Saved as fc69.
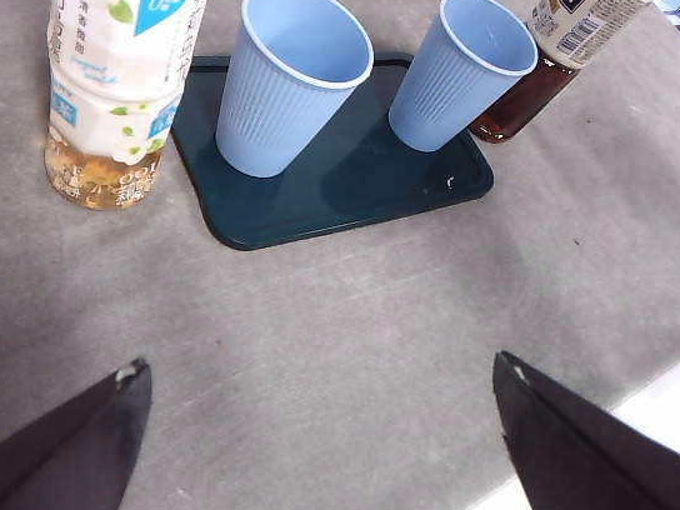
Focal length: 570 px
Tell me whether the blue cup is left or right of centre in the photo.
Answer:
right
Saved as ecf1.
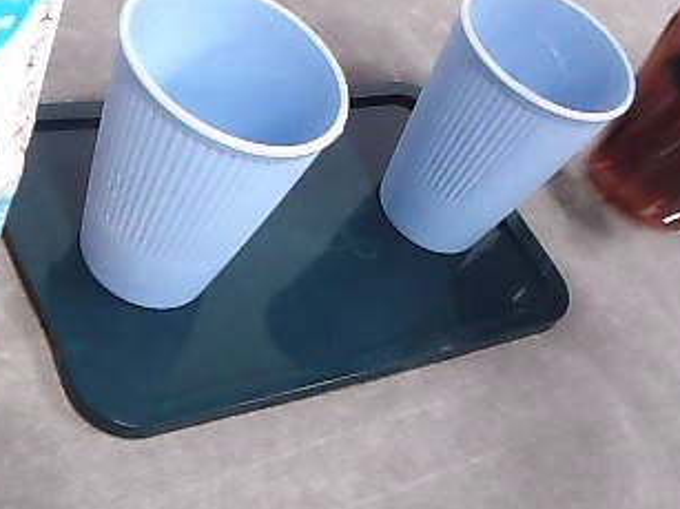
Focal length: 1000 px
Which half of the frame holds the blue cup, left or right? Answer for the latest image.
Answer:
right
